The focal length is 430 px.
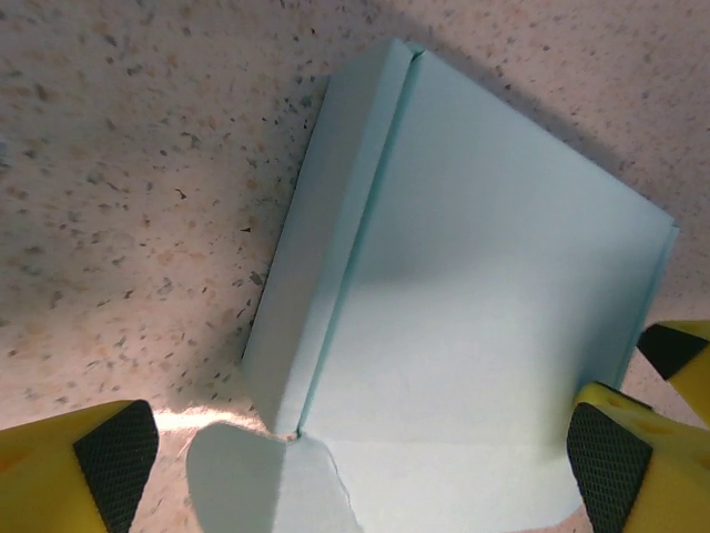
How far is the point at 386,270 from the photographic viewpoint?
0.375 ft

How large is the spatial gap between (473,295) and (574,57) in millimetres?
131

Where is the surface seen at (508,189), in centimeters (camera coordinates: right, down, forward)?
(4.6, -2.3, 12.9)

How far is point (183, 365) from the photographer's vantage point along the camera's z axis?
5.27 inches

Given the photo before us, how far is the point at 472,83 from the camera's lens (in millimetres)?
115

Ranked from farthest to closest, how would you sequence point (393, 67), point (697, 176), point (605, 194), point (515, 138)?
1. point (697, 176)
2. point (605, 194)
3. point (515, 138)
4. point (393, 67)

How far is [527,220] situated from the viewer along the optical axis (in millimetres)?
135

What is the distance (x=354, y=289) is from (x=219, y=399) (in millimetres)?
66

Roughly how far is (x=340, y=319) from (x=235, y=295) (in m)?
0.043

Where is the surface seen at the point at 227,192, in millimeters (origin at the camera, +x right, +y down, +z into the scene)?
(-38, -22, 130)

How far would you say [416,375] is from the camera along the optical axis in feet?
0.412

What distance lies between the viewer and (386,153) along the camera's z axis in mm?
109

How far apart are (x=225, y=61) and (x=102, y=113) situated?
0.036 metres

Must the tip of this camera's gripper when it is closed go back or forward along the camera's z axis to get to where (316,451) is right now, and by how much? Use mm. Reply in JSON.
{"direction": "forward", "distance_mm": 21}

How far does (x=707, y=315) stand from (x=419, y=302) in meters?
0.295

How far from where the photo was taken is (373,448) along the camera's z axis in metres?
0.124

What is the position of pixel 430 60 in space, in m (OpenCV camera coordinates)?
(0.019, -0.051, 0.108)

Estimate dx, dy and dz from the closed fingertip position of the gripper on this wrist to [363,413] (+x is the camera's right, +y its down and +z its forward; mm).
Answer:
(1, 7, 27)

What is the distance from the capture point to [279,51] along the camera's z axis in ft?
0.422

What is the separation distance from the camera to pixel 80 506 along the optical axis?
7.0 centimetres

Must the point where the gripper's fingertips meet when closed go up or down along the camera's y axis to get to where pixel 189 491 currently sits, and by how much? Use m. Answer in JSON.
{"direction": "down", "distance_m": 0.040}

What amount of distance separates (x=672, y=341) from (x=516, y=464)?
0.091 m

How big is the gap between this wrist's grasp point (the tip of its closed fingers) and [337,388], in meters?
0.022

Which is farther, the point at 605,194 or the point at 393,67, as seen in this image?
the point at 605,194

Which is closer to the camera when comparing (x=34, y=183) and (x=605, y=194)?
(x=34, y=183)

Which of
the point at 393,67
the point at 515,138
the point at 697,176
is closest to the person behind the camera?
the point at 393,67

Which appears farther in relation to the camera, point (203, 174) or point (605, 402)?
point (605, 402)
